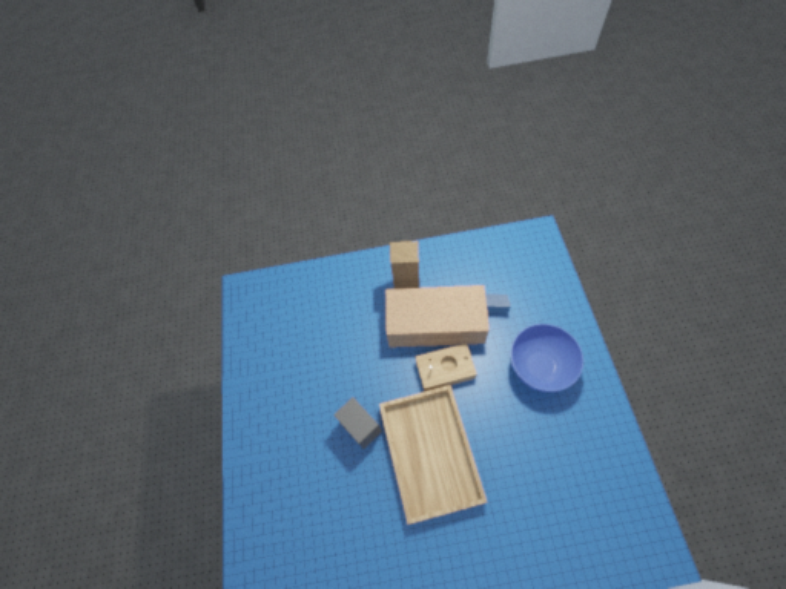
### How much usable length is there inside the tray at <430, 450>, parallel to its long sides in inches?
9.0

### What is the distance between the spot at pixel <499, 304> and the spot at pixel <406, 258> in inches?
10.4

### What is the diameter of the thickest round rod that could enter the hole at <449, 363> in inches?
1.5

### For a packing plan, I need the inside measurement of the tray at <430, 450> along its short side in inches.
5.8

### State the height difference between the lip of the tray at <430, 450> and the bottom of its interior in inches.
1.0

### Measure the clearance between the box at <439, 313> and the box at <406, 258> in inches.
0.7

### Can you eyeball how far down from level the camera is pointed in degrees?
63

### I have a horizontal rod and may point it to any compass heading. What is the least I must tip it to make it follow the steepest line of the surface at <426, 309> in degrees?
0

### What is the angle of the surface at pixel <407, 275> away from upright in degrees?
0

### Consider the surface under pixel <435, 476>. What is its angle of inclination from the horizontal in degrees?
0

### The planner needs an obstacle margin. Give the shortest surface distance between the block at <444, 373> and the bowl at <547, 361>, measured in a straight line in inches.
3.1

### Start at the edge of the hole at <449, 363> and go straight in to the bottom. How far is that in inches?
0.8

